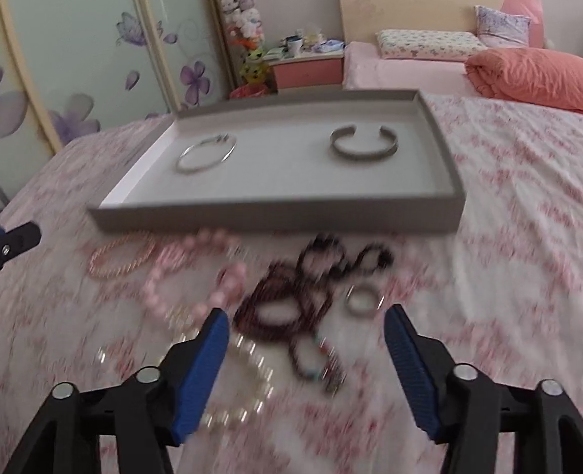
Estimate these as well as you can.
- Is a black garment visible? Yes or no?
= no
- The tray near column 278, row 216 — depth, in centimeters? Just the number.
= 21.6
